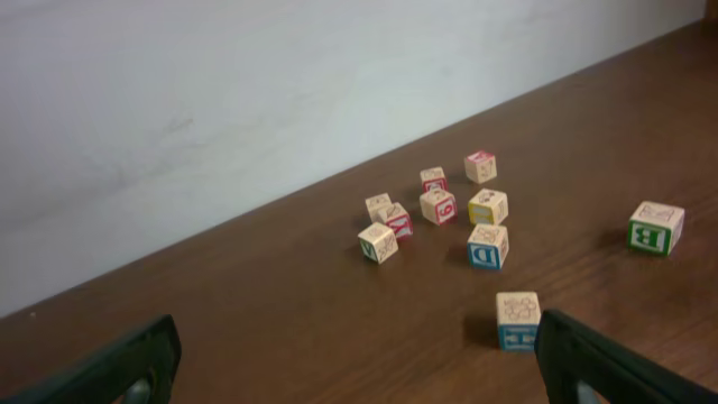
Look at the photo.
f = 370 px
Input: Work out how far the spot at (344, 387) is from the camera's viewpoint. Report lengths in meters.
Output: 0.290
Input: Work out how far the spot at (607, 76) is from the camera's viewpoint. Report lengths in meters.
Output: 0.686
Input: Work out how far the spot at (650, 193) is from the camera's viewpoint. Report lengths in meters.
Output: 0.382
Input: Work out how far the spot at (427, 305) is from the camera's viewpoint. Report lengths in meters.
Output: 0.337
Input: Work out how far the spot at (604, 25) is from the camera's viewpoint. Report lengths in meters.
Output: 0.726
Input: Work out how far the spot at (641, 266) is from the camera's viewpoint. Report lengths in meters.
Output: 0.308
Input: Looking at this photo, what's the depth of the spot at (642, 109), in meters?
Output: 0.539
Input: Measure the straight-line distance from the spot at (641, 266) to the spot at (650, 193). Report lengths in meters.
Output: 0.118
